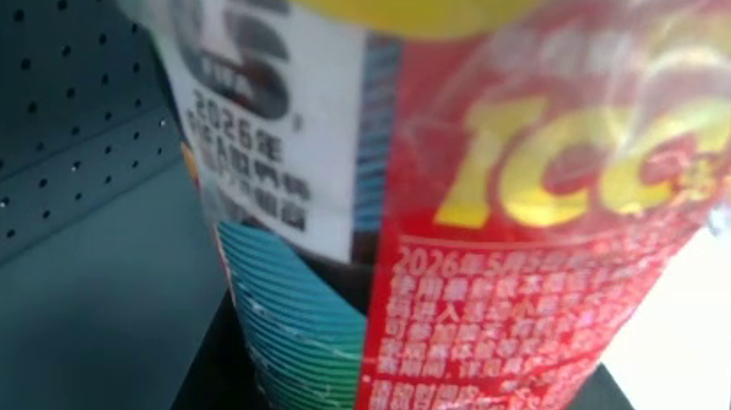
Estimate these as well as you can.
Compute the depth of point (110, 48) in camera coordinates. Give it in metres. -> About 0.322 m.
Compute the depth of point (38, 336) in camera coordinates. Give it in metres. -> About 0.292 m.
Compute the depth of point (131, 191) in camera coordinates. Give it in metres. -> About 0.397 m.
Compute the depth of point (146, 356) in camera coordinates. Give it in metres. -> About 0.303 m.
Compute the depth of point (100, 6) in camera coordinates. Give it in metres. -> About 0.304 m.
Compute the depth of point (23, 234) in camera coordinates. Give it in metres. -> About 0.323 m.
